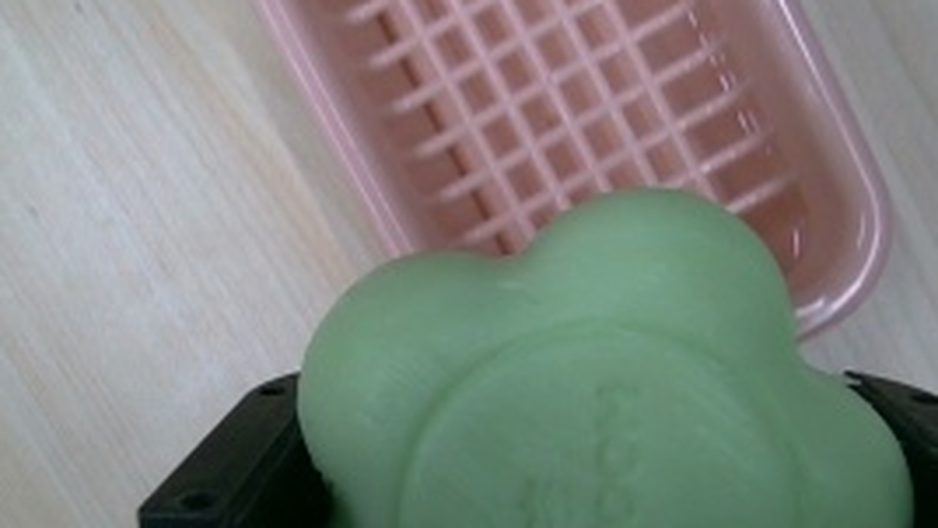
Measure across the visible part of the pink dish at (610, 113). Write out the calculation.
Physical size: about 9.4 cm
Opposite edges: (330, 138), (862, 138)
Apparent size = 862 - 330 = 532 px
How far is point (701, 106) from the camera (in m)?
0.153
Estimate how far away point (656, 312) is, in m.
0.067
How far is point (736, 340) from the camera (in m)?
0.068
